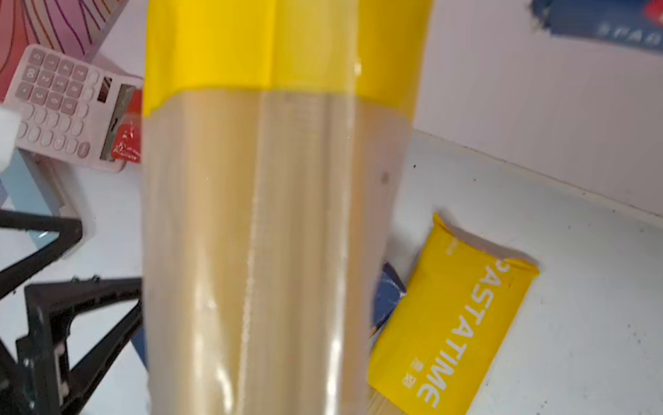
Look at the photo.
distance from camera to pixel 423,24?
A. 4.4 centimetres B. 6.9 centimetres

B

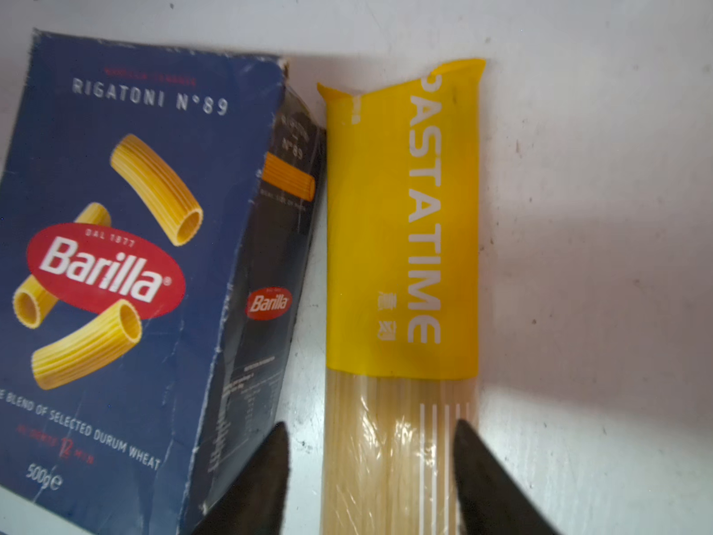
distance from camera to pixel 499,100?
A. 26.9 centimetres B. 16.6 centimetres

B

